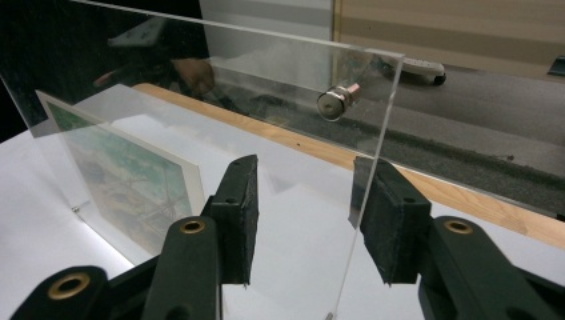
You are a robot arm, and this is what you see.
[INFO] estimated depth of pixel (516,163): 115.7 cm
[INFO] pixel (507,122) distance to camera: 134.1 cm
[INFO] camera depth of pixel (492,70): 107.1 cm
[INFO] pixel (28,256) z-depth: 31.2 cm
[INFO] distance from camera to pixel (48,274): 29.5 cm
